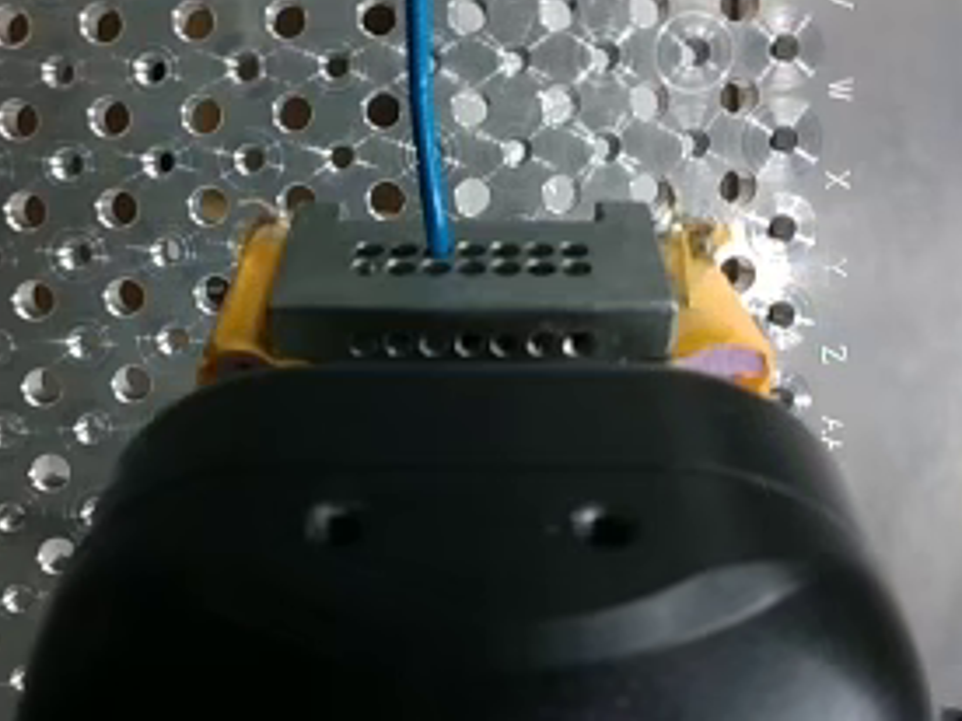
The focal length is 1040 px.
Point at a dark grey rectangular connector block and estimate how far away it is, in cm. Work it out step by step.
Location: (550, 292)
Endpoints: (278, 281), (666, 281)
Span in pixels = 666 − 278 = 388 px
Actual span ≈ 4.0 cm
Distance = focal length × actual span / span in pixels = 1040 × 4.0 / 388 = 10.7 cm
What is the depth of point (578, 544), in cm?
6.9
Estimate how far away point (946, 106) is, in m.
0.24
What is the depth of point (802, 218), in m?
0.24
